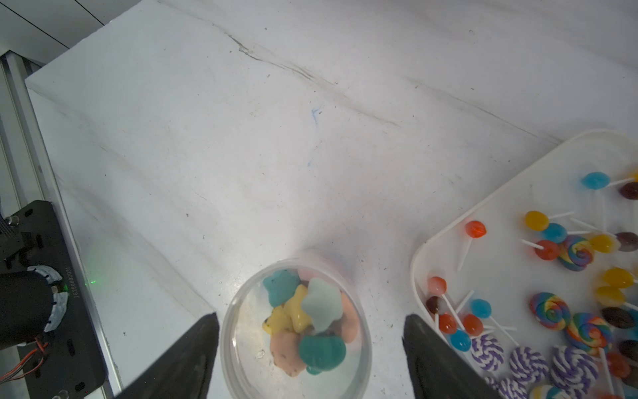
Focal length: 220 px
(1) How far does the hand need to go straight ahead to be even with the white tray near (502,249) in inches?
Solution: 3.7
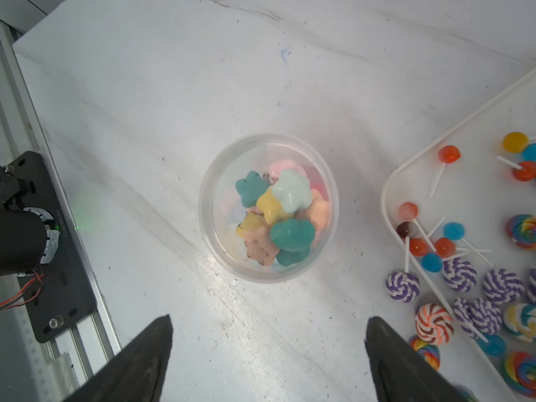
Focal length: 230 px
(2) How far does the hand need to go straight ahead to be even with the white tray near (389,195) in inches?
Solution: 4.7
